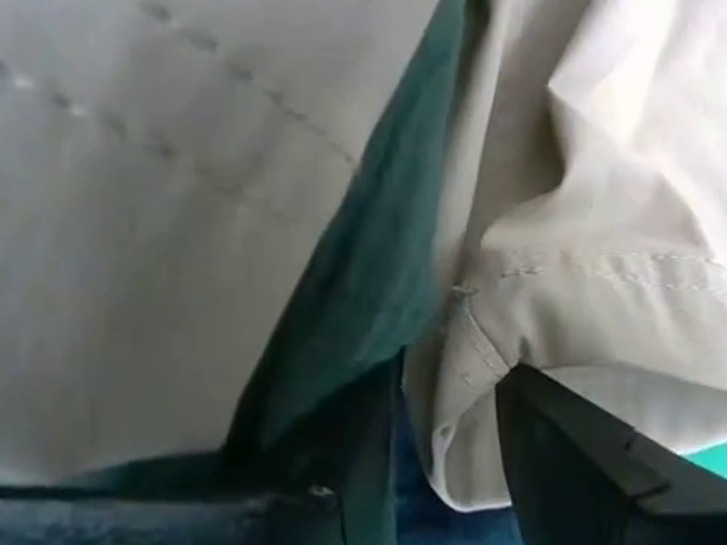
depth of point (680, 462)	63mm.
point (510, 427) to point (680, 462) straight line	32mm.
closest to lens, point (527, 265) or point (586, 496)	Point (586, 496).
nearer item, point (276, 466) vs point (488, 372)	Point (276, 466).
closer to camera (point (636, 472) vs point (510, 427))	Point (636, 472).
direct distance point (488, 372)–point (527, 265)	23mm.
